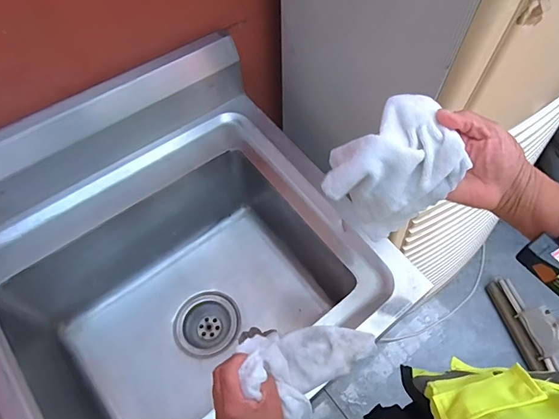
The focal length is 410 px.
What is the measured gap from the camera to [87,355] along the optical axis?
2.340 feet

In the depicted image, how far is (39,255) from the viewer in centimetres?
60.5

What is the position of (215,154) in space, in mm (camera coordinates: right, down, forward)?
(-103, -92, 688)

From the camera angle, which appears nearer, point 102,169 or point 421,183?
point 421,183

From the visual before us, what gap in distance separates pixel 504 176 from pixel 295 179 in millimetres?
348

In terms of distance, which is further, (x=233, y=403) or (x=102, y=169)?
(x=102, y=169)

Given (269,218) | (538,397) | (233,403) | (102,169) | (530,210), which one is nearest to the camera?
(538,397)

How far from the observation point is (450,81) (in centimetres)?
43.5

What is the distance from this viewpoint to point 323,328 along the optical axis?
1.723 feet

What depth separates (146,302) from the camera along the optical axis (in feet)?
2.46

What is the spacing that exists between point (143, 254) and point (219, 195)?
0.562 feet

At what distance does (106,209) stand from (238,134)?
23.5 cm

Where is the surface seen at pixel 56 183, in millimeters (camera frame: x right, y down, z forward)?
(-339, -41, 659)

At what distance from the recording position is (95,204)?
0.64 m

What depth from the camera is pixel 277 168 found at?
0.66m

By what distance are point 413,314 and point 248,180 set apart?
0.89 metres

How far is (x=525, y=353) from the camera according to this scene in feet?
4.12

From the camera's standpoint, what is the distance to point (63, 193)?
0.67 metres

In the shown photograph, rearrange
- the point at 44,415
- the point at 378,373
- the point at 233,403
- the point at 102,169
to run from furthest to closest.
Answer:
the point at 378,373, the point at 102,169, the point at 44,415, the point at 233,403

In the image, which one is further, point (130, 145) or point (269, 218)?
point (269, 218)

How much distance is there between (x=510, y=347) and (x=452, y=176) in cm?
121.4

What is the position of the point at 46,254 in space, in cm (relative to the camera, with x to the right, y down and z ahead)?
(-32.4, 6.3, 60.5)

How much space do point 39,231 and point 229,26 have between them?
0.44 meters
